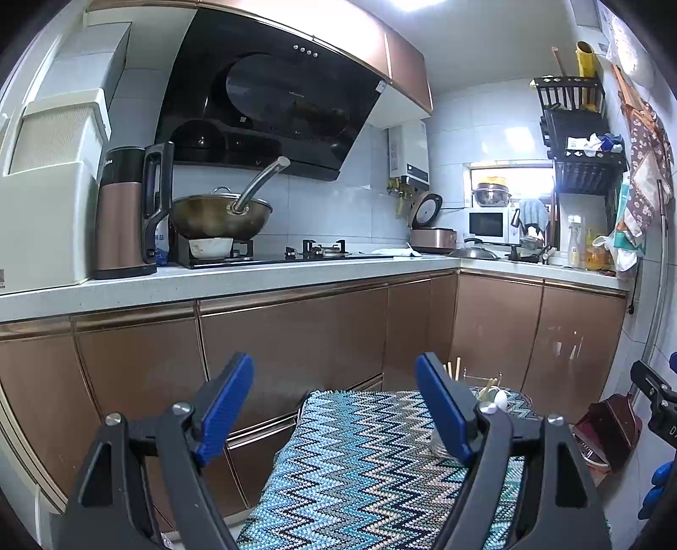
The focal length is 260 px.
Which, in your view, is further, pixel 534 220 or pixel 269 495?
pixel 534 220

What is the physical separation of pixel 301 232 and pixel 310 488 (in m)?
1.101

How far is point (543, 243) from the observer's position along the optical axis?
1.197m

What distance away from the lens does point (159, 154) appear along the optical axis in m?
0.371

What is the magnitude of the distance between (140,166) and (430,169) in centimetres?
194.6

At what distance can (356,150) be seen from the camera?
1.430 metres

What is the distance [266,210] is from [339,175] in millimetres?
788

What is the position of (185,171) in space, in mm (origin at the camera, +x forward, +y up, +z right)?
(842, 455, -599)

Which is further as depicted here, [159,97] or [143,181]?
[159,97]

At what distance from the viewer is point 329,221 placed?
1.357 metres

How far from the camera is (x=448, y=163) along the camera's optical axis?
5.540ft

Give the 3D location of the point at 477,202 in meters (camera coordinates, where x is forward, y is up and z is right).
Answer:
(1.574, 0.586, 1.010)

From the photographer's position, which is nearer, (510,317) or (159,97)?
(159,97)

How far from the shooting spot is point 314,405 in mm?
605

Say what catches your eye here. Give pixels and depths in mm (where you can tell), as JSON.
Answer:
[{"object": "white spoon", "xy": [501, 399], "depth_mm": 371}, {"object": "caddy", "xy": [442, 446]}, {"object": "kettle", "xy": [127, 215], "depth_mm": 365}]

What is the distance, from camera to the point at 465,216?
1.655m

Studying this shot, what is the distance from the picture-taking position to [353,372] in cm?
76.8

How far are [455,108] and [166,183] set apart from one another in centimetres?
209.5
